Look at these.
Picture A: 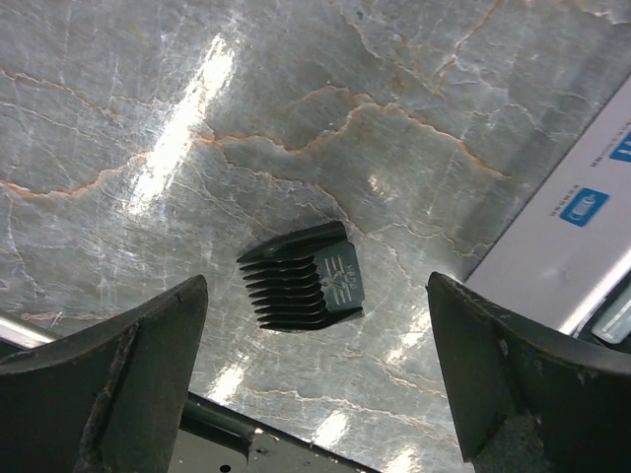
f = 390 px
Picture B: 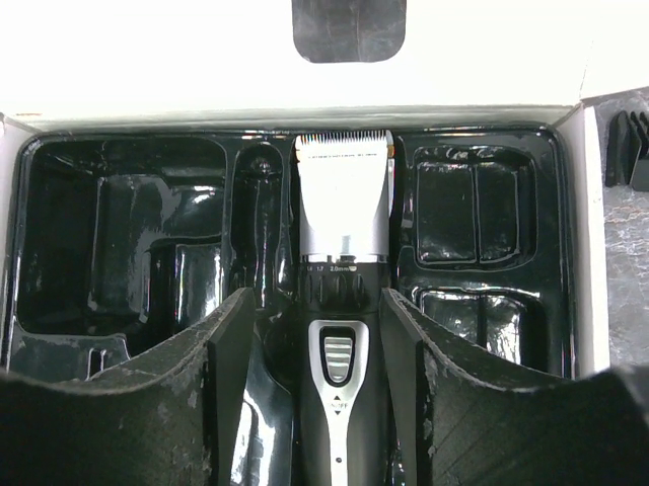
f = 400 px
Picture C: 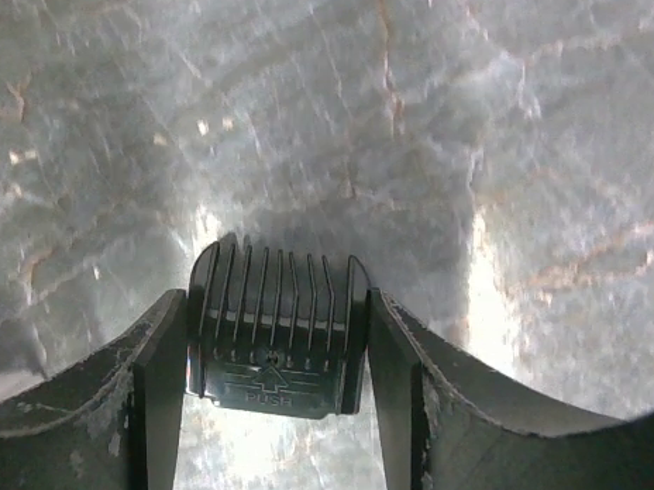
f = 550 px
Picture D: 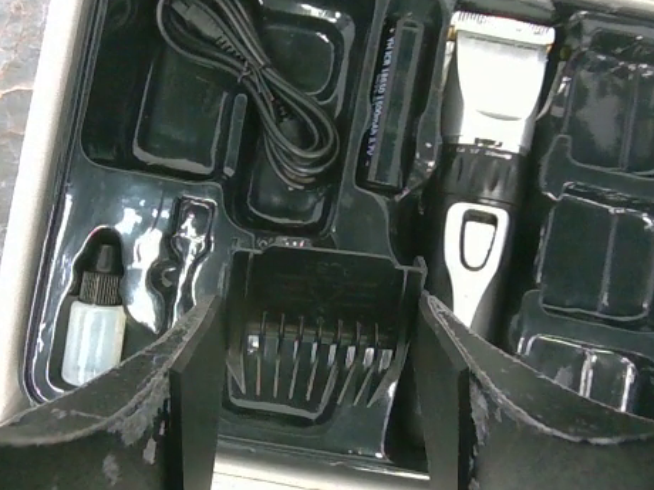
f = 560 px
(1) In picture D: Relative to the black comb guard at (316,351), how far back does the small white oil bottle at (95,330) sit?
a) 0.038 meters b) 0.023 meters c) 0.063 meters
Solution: c) 0.063 meters
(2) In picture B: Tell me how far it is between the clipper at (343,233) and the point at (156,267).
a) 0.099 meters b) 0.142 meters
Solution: a) 0.099 meters
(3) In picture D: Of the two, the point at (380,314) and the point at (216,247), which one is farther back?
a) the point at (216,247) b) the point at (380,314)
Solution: a) the point at (216,247)
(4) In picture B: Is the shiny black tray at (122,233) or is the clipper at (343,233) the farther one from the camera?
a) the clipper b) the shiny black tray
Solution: b) the shiny black tray
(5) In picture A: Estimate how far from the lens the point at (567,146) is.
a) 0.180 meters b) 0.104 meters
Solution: a) 0.180 meters
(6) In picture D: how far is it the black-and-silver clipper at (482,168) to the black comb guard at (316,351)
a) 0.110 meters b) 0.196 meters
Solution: a) 0.110 meters
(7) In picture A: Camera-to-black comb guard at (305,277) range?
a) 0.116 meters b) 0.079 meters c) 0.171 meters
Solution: c) 0.171 meters
